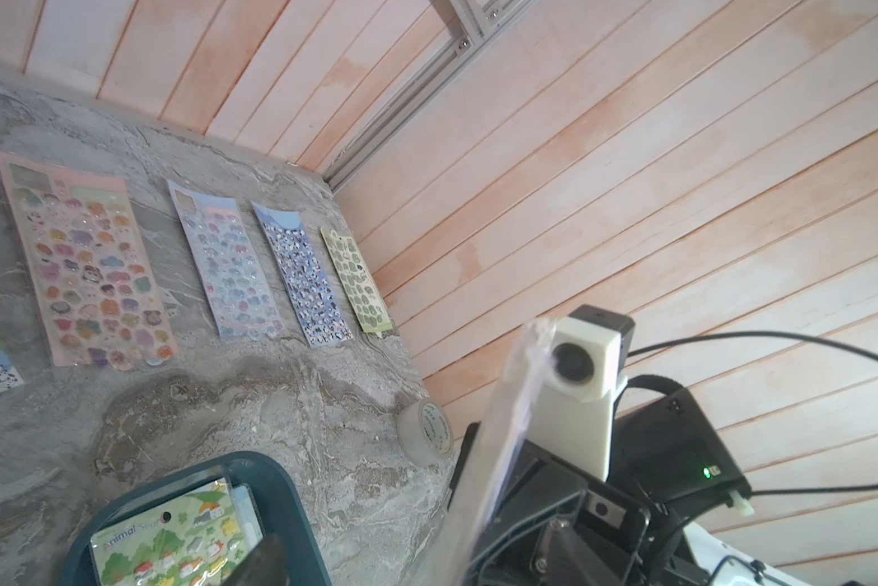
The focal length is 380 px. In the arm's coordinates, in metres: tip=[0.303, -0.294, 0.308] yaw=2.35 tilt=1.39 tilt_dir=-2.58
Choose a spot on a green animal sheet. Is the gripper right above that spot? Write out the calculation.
Green animal sheet: pixel (162, 570)
Where the gripper would land: below the picture
Offset right in the picture ~ 0.035 m
Offset up in the picture ~ 0.058 m
Picture right, in the arm's axes = (cos(yaw), sin(yaw)) = (cos(2.35), sin(2.35)) = (-0.703, 0.711)
Picture up, in the arm's axes = (-sin(yaw), cos(yaw)) = (-0.711, -0.703)
Move = offset right * picture right + offset up * picture up = 0.035 * (-0.703, 0.711) + 0.058 * (-0.711, -0.703) = (-0.066, -0.016) m
Goal = tip + move = (0.303, -0.294) + (-0.066, -0.016) = (0.237, -0.310) m
Distance to move = sqrt((-0.066)**2 + (-0.016)**2) = 0.068 m
Lined up (within 0.02 m)? 0.068 >= 0.02, so no
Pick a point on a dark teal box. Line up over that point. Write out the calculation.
Dark teal box: pixel (296, 514)
Where the gripper would land: below the picture
Offset right in the picture ~ 0.107 m
Offset up in the picture ~ 0.107 m
Picture right, in the arm's axes = (cos(yaw), sin(yaw)) = (cos(2.35), sin(2.35)) = (-0.703, 0.711)
Picture up, in the arm's axes = (-sin(yaw), cos(yaw)) = (-0.711, -0.703)
Move = offset right * picture right + offset up * picture up = 0.107 * (-0.703, 0.711) + 0.107 * (-0.711, -0.703) = (-0.151, 0.001) m
Goal = tip + move = (0.303, -0.294) + (-0.151, 0.001) = (0.152, -0.293) m
Distance to move = sqrt((-0.151)**2 + 0.001**2) = 0.151 m
Already lined up (within 0.02 m)? 0.151 >= 0.02, so no
